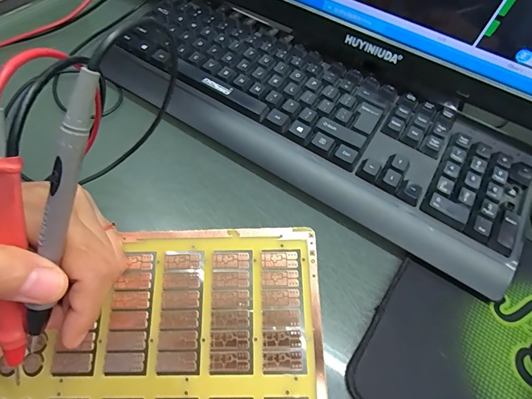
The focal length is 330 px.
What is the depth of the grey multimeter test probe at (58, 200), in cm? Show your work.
Edges: (86, 67), (32, 335)
Real size ≈ 11.8 cm
Size in the image = sqrt((86 - 32)^2 + (335 - 67)^2) = 273 px
Distance from the camera = focal length * real size / size in the image = 330 * 11.8 / 273 = 14.3 cm
